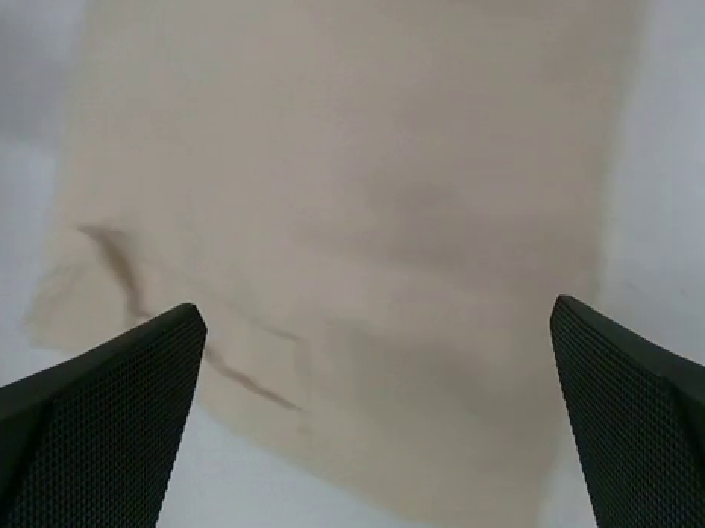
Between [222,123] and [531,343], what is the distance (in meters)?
0.215

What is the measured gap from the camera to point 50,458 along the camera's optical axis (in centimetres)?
8.9

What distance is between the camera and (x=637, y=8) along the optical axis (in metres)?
0.218

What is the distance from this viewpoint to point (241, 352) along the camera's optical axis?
1.138 ft

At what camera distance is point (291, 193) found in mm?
316

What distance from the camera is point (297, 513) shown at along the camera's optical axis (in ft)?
1.111

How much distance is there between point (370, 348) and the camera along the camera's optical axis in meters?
0.290

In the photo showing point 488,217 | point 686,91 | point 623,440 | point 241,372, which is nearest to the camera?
point 623,440

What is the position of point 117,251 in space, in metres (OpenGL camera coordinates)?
(-0.158, 0.009, -0.412)

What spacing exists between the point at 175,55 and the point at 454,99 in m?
0.199

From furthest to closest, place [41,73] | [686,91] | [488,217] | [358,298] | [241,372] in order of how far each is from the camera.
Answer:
[41,73], [241,372], [358,298], [488,217], [686,91]

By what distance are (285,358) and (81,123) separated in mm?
242

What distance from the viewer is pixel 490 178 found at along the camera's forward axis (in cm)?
25.1

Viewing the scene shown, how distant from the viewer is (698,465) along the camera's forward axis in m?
0.075

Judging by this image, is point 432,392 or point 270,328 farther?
point 270,328

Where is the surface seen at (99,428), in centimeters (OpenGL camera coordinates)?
(-4.1, -2.7, -10.2)

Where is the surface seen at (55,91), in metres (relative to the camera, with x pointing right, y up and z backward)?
(-0.220, 0.128, -0.450)

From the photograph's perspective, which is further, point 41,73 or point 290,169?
point 41,73

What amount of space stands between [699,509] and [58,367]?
0.102 meters

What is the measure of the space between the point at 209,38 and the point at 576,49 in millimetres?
219

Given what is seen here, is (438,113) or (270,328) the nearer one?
(438,113)

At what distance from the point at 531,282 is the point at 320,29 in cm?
17.1

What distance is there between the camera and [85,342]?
1.436 feet
